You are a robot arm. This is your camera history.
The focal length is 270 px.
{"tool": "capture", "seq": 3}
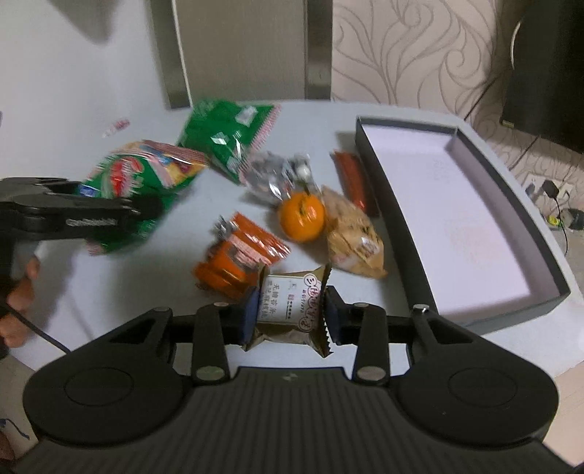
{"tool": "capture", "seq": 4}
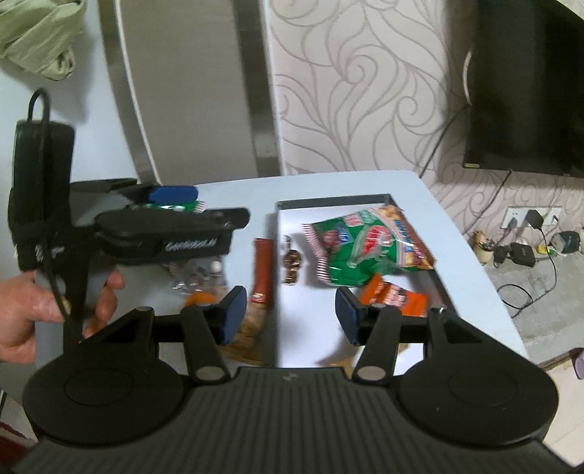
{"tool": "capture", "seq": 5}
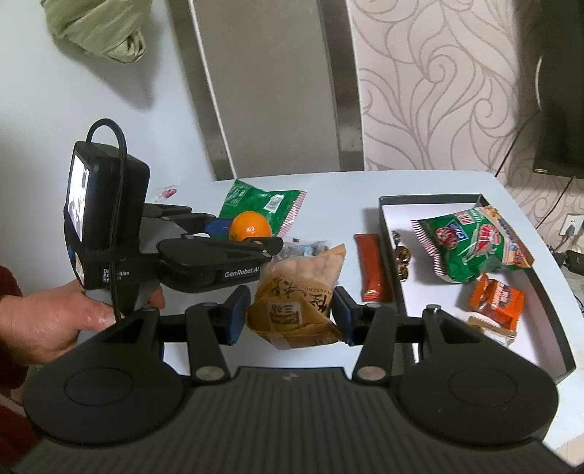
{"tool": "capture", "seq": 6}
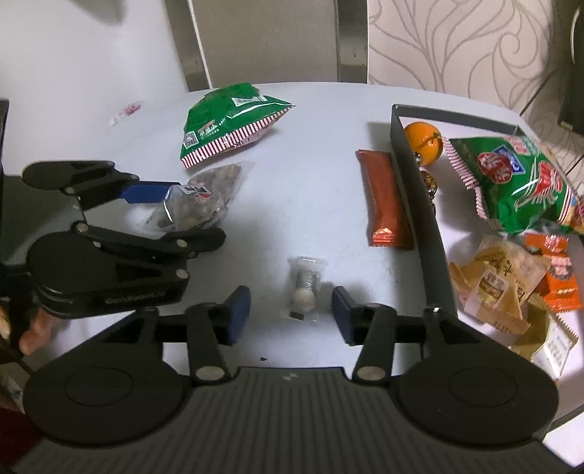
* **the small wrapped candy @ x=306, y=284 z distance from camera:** 17.1 cm.
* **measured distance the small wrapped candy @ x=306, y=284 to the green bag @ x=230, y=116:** 16.4 cm.
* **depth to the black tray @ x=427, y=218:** 16.4 cm.
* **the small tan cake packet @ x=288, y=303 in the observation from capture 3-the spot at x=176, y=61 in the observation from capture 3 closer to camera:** The small tan cake packet @ x=288, y=303 in the observation from capture 3.
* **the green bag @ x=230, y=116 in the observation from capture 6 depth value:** 23.2 cm.
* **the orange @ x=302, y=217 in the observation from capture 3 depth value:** 23.4 cm.
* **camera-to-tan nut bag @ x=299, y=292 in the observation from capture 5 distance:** 13.0 cm.
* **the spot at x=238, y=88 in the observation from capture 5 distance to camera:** 55.5 cm.
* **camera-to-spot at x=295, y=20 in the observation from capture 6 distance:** 38.5 cm.
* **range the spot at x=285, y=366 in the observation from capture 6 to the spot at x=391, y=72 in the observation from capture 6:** 55.5 cm.
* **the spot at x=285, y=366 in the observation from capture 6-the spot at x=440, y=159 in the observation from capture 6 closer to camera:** The spot at x=285, y=366 in the observation from capture 6.
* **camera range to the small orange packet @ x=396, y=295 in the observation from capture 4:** 26.3 cm.
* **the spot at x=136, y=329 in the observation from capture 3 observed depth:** 7.3 cm.
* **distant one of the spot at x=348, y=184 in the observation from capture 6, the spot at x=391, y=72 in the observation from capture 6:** The spot at x=391, y=72 in the observation from capture 6.
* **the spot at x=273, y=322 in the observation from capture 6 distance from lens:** 16.6 cm.
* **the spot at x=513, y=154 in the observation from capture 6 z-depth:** 14.8 cm.
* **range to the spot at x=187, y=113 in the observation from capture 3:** 49.2 cm.
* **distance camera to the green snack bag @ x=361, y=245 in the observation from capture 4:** 27.6 cm.
